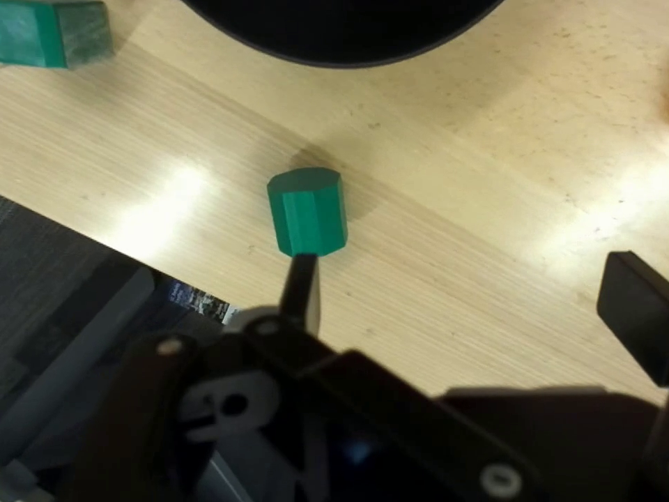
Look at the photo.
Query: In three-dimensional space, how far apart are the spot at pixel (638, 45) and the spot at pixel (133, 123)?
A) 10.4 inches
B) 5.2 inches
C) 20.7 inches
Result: A
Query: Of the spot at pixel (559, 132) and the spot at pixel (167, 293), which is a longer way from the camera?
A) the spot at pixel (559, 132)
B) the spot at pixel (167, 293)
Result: B
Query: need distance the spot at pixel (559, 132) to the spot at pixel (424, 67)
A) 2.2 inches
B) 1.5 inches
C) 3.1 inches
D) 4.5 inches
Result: C
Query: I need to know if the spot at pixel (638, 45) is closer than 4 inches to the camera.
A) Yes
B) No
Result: B
